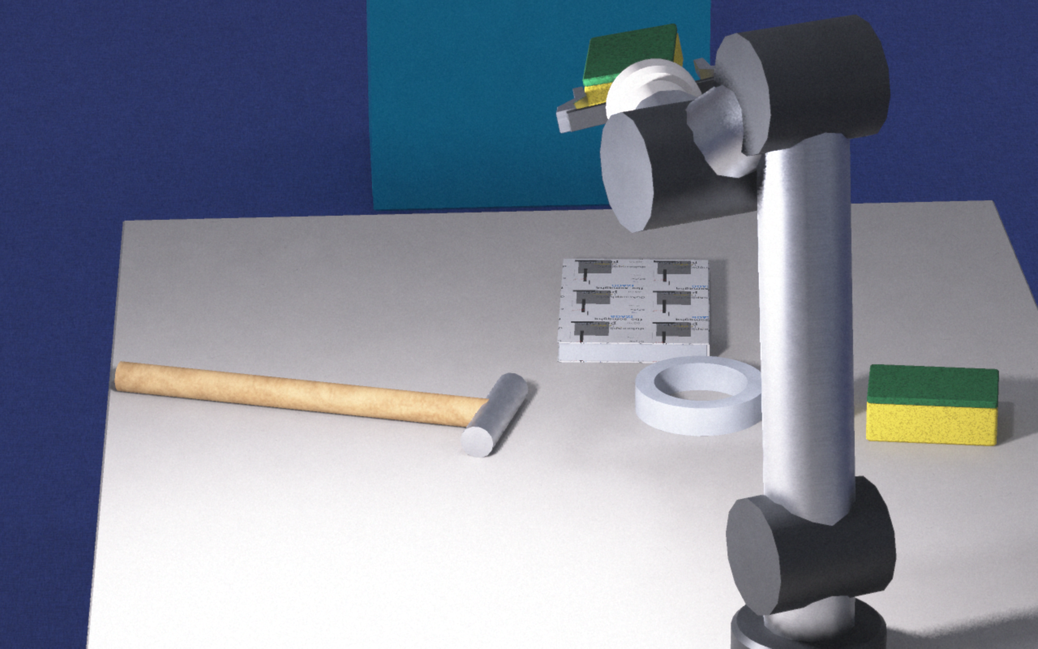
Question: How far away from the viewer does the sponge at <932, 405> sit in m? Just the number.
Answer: 3.47

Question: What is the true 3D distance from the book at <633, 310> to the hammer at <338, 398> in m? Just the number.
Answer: 0.30

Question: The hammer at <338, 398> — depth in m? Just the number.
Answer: 3.53

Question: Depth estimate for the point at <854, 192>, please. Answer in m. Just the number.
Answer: 5.66

